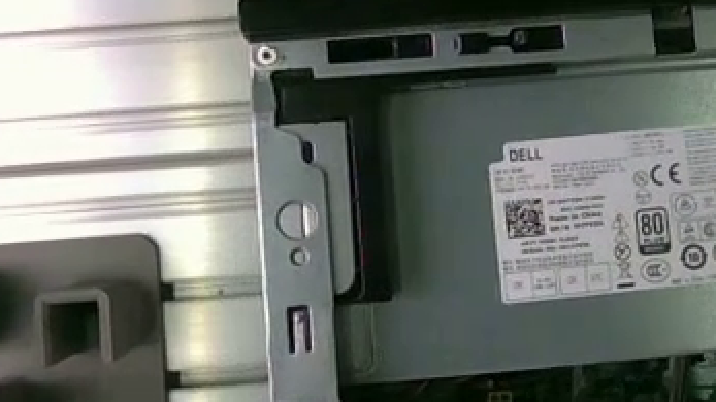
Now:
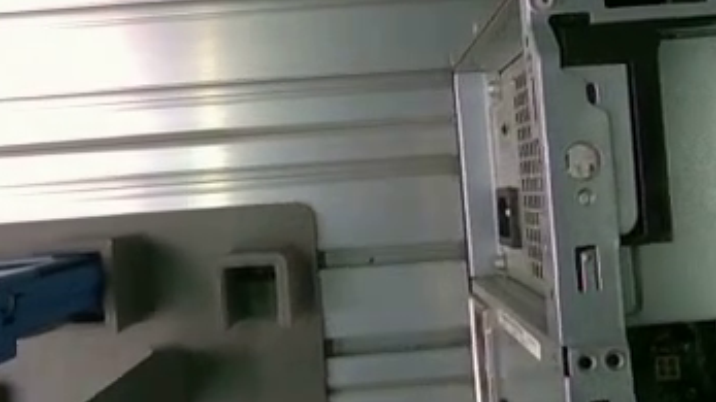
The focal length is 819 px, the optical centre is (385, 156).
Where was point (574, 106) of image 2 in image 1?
[289, 165]
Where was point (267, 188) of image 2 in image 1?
[111, 220]
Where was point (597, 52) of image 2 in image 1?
[315, 109]
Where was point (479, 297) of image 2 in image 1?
hidden
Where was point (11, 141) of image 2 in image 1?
out of view
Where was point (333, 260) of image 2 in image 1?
[181, 292]
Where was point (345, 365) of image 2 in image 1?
[189, 397]
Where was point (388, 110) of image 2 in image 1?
[233, 141]
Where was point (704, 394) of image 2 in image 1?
out of view
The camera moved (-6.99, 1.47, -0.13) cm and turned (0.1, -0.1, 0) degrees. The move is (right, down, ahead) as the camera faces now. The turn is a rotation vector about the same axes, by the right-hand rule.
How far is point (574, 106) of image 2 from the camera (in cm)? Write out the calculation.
In image 1: (289, 165)
Lens distortion: small
Corrected for the turn = (289, 165) rotated by (-0.1, 0.1, 0) degrees = (290, 166)
Shift in x = 290 - 574 = -284 px
Pixels from centre = 290 - 385 = -95 px
Depth = (focal length * move right - pixels from centre * move ahead) / shift = (819 * (-6.99) - (-95) * (-0.13)) / (-284) = (-5724.81 - 12.35) / (-284) = -5737.16 / (-284) = 20.2 cm
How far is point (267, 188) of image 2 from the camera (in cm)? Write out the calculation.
In image 1: (111, 220)
Lens distortion: small
Corrected for the turn = (111, 220) rotated by (-0.1, 0.1, 0) degrees = (113, 221)
Shift in x = 113 - 267 = -154 px
Pixels from centre = 113 - 385 = -272 px
Depth = (focal length * move right - pixels from centre * move ahead) / shift = (819 * (-6.99) - (-272) * (-0.13)) / (-154) = (-5724.81 - 35.36) / (-154) = -5760.17 / (-154) = 37.4 cm
